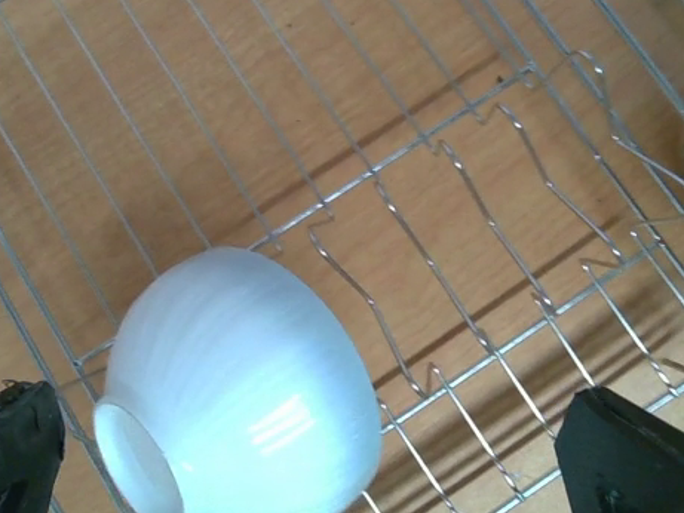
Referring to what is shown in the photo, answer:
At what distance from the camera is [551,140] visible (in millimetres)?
324

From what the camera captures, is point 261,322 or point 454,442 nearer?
point 261,322

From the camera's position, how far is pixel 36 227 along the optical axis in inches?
12.31

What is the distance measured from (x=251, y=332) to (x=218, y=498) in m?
0.05

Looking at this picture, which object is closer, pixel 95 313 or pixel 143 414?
pixel 143 414

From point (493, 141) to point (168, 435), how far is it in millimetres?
229

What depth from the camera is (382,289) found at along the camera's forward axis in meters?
0.32

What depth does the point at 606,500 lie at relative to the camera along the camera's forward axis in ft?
0.28

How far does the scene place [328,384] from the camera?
198 millimetres

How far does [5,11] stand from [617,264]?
14.83 inches

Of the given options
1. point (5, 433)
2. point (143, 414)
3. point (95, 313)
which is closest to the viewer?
point (5, 433)

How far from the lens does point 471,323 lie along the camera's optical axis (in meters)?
0.31

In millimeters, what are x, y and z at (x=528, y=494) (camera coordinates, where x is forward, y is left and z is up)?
(293, -89, -114)

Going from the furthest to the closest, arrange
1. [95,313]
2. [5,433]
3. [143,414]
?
[95,313], [143,414], [5,433]

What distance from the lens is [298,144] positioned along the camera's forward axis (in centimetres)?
32.0

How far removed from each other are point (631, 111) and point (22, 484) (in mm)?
338

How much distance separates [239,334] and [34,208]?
0.620 ft

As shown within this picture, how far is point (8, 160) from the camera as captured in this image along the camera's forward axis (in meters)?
0.32

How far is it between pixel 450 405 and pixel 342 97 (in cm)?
17.7

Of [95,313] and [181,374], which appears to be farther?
[95,313]

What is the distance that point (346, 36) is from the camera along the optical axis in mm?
323

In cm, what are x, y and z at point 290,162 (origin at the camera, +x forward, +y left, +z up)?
(32.0, 2.9, 5.3)

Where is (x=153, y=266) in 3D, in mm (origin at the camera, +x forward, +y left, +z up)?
(313, 103, -5)
